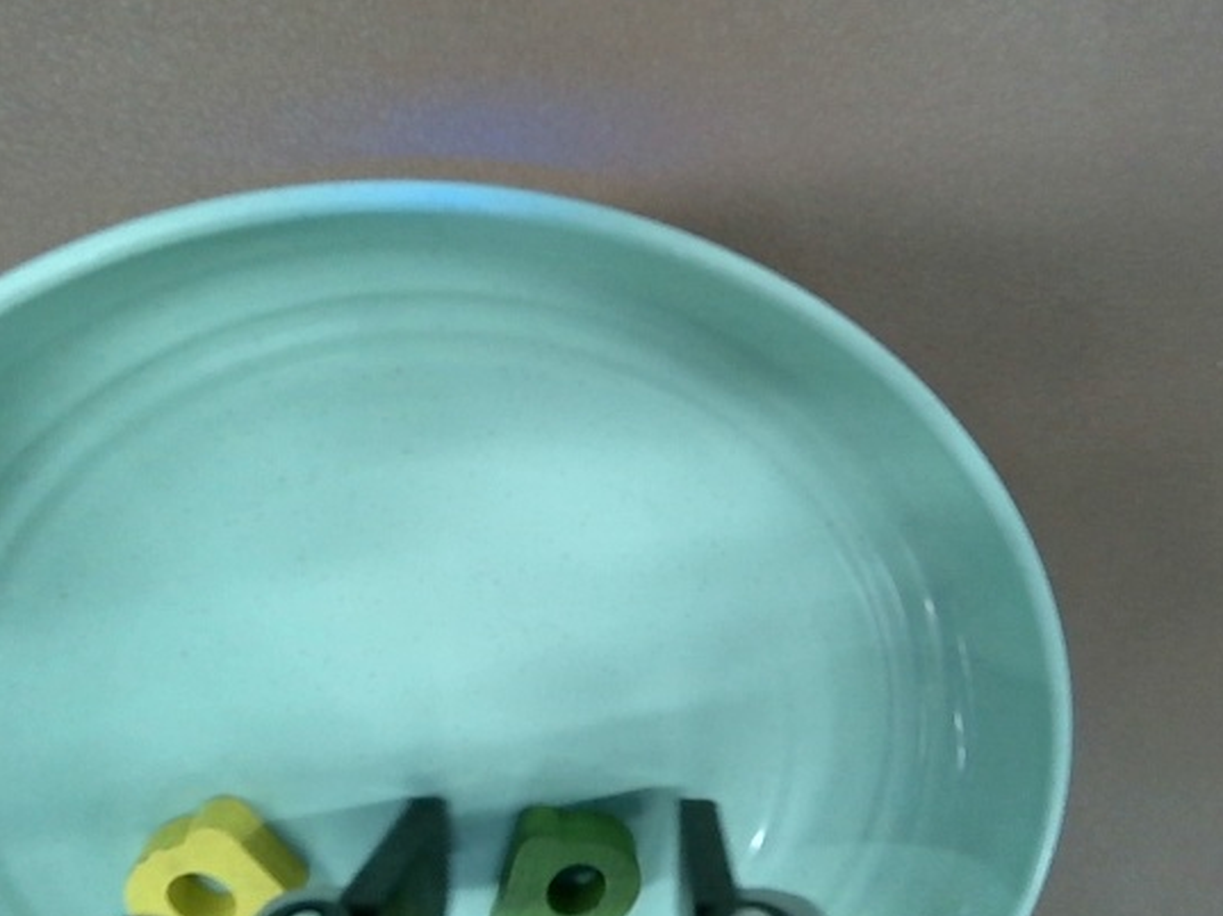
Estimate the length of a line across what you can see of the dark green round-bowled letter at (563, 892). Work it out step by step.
Actual size: about 2.4 cm
Opposite edges: (502, 886), (633, 899)
Size in pixels = sqrt((633 - 502)^2 + (899 - 886)^2) = 132 px
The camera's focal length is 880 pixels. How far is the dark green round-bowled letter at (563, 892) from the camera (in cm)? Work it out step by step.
Depth = focal length * actual size / size in pixels = 880 * 2.4 / 132 = 16.0 cm
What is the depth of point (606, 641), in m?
0.145
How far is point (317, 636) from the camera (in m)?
0.139
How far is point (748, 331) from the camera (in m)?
0.115
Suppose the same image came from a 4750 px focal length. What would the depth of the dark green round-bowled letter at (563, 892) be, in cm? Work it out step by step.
Depth = focal length * actual size / size in pixels = 4750 * 2.4 / 132 = 86.4 cm
